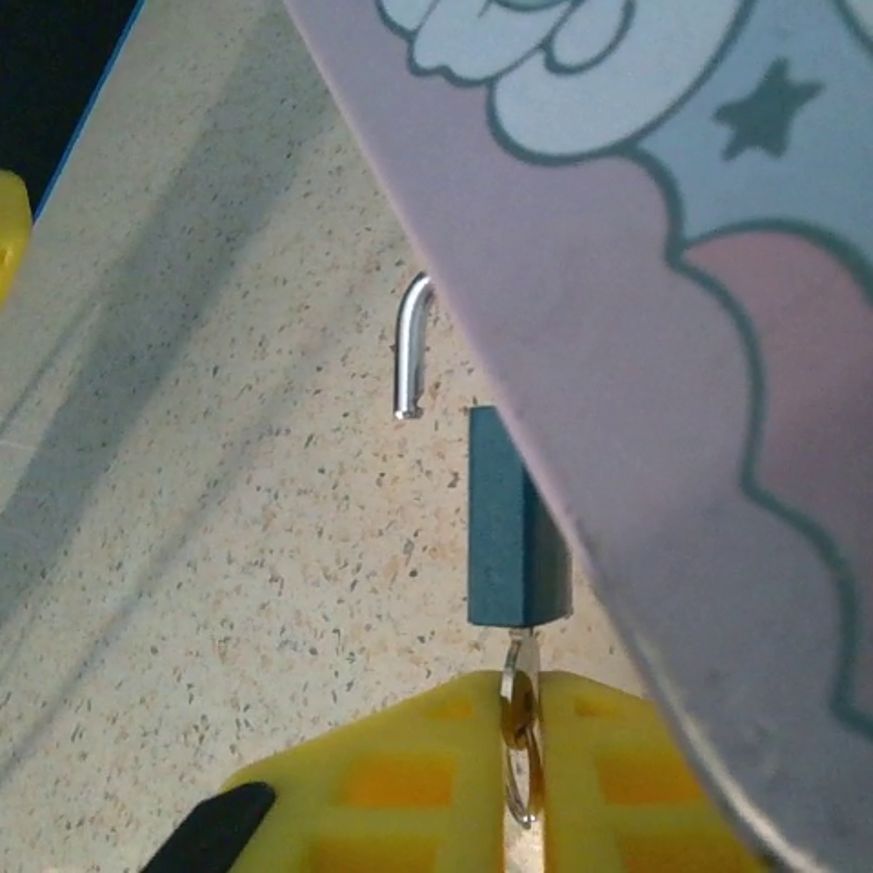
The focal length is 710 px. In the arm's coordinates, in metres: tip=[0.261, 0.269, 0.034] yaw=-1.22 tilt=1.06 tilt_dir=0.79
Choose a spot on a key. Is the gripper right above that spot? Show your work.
Key: pixel (513, 690)
Spot straight below the gripper: (623, 721)
Error right in the picture: about 0.008 m, after correcting for the viewing angle (in raw pixels, the point is left of the landing spot)
Error up in the picture: about 0.000 m
Picture right, in the arm's axes = (cos(yaw), sin(yaw)) = (cos(-1.22), sin(-1.22)) = (0.344, -0.939)
Picture up, in the arm's axes = (-sin(yaw), cos(yaw)) = (0.939, 0.344)
Move = error right * picture right + error up * picture up = 0.008 * (0.344, -0.939) + 0.000 * (0.939, 0.344) = (0.003, -0.008) m
Target = tip + move = (0.261, 0.269) + (0.003, -0.008) = (0.264, 0.261) m
Length of the move = sqrt(0.003^2 + (-0.008)^2) = 0.009 m
Lined up (within 0.02 m)? 0.009 < 0.02, so yes
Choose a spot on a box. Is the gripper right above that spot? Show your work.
Box: pixel (801, 364)
Spot straight below the gripper: (623, 721)
Error right in the picture: about 0.052 m
Error up in the picture: about 0.010 m
Picture right, in the arm's axes = (cos(yaw), sin(yaw)) = (cos(-1.22), sin(-1.22)) = (0.344, -0.939)
Picture up, in the arm's axes = (-sin(yaw), cos(yaw)) = (0.939, 0.344)
Move = error right * picture right + error up * picture up = 0.052 * (0.344, -0.939) + 0.010 * (0.939, 0.344) = (0.027, -0.045) m
Target = tip + move = (0.261, 0.269) + (0.027, -0.045) = (0.288, 0.224) m
Length of the move = sqrt(0.027^2 + (-0.045)^2) = 0.052 m
Lined up (within 0.02 m)? 0.052 >= 0.02, so no
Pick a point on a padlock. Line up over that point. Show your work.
Padlock: pixel (517, 519)
Spot straight below the gripper: (623, 721)
Error right in the picture: about 0.016 m, after correcting for the viewing angle (in raw pixels, the point is left of the landing spot)
Error up in the picture: about 0.017 m
Picture right, in the arm's axes = (cos(yaw), sin(yaw)) = (cos(-1.22), sin(-1.22)) = (0.344, -0.939)
Picture up, in the arm's axes = (-sin(yaw), cos(yaw)) = (0.939, 0.344)
Move = error right * picture right + error up * picture up = 0.016 * (0.344, -0.939) + 0.017 * (0.939, 0.344) = (0.021, -0.009) m
Target = tip + move = (0.261, 0.269) + (0.021, -0.009) = (0.282, 0.260) m
Length of the move = sqrt(0.021^2 + (-0.009)^2) = 0.023 m
Lined up before the move (within 0.02 m)? 0.023 >= 0.02, so no
